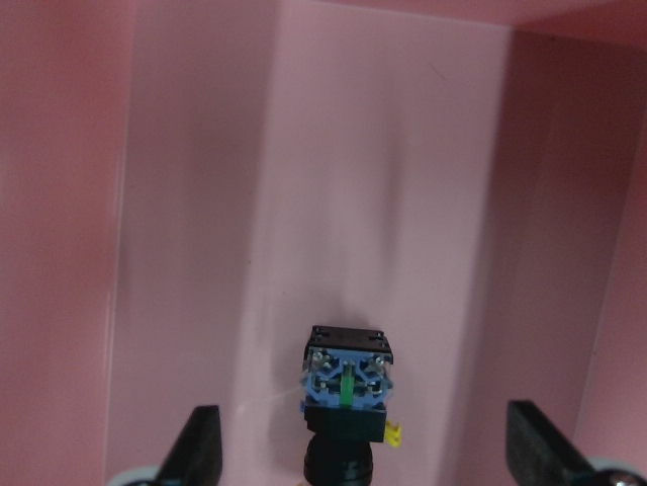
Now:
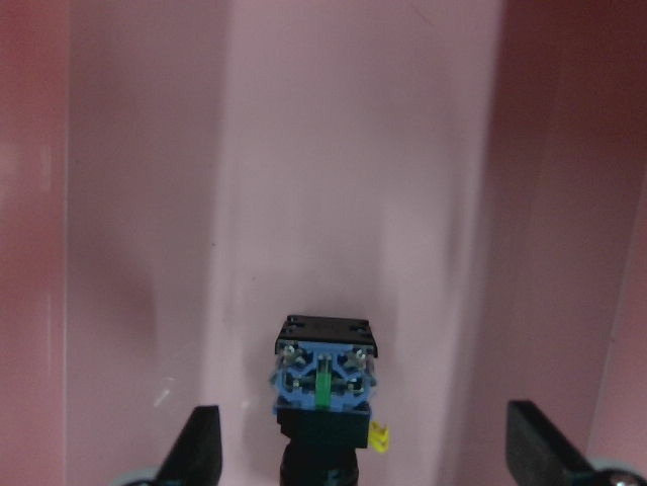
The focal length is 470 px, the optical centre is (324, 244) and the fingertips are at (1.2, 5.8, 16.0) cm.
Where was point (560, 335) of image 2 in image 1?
[549, 347]
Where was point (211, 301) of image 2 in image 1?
[246, 312]
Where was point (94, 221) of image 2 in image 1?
[146, 239]
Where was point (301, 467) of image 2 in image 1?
[324, 458]
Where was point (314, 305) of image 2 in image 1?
[336, 317]
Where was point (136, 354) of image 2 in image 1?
[177, 359]
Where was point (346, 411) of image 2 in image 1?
[366, 410]
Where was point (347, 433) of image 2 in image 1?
[366, 429]
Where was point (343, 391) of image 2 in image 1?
[364, 392]
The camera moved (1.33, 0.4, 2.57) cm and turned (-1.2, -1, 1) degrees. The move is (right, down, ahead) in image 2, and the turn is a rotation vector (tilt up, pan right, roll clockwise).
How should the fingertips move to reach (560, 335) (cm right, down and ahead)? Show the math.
Match in image 1: (549, 347)
Lens distortion: small
Corrected for the turn = (549, 347) rotated by (1.2, 1, -1) degrees = (560, 334)
Parallax in y = 334 - 335 = -1 px, too small to triangulate
Estimated depth: about 18.4 cm
Right of the camera = (x - centre x) * depth / focal length = (560 - 324) * 18.4 / 470 = 9.2 cm
Down from the camera = (y - centre y) * depth / focal length = (335 - 244) * 18.4 / 470 = 3.6 cm
Offset = (right, down, depth) - fingertips = (9.2, 3.6, 18.4) - (1.2, 5.8, 16.0) = (8.0, -2.2, 2.4) cm
Between the fingers? no
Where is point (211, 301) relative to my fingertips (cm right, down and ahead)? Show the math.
Match in image 1: (246, 312)
Lens distortion: small
Corrected for the turn = (246, 312) rotated by (1.2, 1, -1) degrees = (256, 303)
Parallax in x = 256 - 211 = 45 px
Pixels from centre = 256 - 324 = -68 px
Depth = (focal length * move right - pixels from centre * move ahead) / parallax = (470 * 1.33 - (-68) * 2.57) / 45 = (625.1 - (-174.76)) / 45 = 799.86 / 45 = 17.8 cm
Right of the camera = (x - centre x) * depth / focal length = (211 - 324) * 17.8 / 470 = -4.3 cm
Down from the camera = (y - centre y) * depth / focal length = (301 - 244) * 17.8 / 470 = 2.2 cm
Offset = (right, down, depth) - fingertips = (-4.3, 2.2, 17.8) - (1.2, 5.8, 16.0) = (-5.5, -3.6, 1.8) cm
Between the fingers? no
